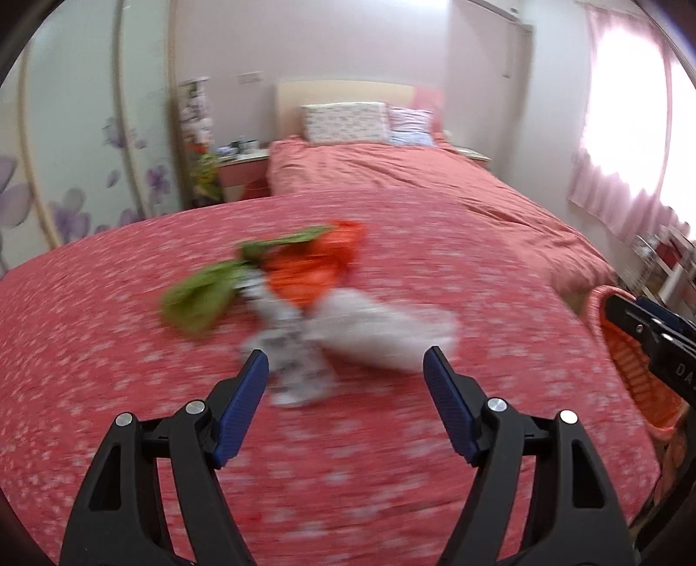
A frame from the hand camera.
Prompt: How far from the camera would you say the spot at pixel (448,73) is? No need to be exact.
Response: Approx. 1.87 metres.

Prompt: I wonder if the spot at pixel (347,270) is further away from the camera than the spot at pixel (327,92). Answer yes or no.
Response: No.

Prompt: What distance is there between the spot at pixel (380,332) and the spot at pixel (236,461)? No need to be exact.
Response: Approx. 0.13 metres.

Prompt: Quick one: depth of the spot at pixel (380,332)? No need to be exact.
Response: Approx. 0.18 metres.

